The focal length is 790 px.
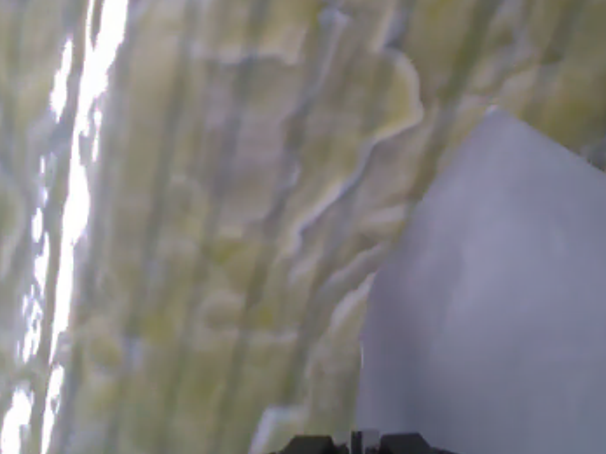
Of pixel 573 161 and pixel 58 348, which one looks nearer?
pixel 573 161

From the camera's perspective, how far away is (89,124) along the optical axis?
49.9 cm

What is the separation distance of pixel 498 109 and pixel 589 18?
6.0cm

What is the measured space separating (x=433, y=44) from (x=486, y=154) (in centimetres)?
6.2

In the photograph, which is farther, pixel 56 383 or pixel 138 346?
pixel 56 383

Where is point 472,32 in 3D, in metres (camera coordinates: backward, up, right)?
(-0.381, 0.095, 0.083)

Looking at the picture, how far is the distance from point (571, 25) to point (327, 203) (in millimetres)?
161

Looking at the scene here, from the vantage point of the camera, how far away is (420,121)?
40.5cm

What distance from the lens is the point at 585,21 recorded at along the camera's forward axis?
0.36 metres

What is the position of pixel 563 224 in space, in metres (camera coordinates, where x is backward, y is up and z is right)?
(-0.351, 0.001, 0.119)

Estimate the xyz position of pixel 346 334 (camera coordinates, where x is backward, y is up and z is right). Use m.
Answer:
(-0.462, -0.063, 0.026)

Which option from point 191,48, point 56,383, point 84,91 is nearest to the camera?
point 191,48

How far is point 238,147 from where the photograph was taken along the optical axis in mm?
458

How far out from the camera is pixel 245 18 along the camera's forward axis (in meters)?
0.43

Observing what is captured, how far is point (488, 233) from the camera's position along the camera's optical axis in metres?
0.37

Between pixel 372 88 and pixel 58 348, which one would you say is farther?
pixel 58 348

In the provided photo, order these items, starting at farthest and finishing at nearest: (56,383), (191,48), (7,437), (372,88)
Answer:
(7,437) → (56,383) → (191,48) → (372,88)

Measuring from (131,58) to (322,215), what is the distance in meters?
0.14

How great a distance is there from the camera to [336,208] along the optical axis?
0.44 metres

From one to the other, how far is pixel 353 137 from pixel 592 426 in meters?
0.19

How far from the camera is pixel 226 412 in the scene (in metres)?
0.52

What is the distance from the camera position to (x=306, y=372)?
1.583 feet

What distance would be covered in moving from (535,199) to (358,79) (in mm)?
116
